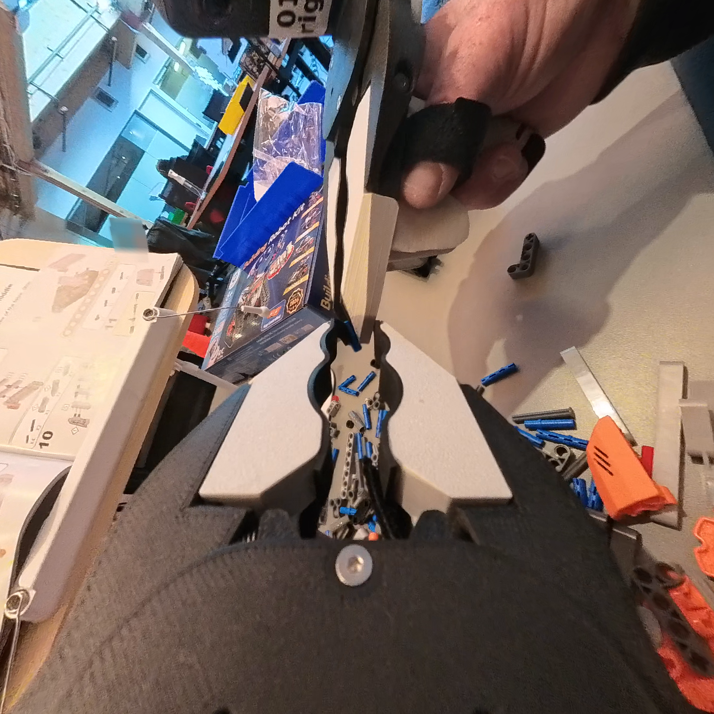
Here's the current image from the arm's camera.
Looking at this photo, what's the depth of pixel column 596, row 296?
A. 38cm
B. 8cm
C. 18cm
C.

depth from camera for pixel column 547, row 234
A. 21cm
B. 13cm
A.

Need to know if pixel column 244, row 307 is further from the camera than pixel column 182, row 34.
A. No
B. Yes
B.

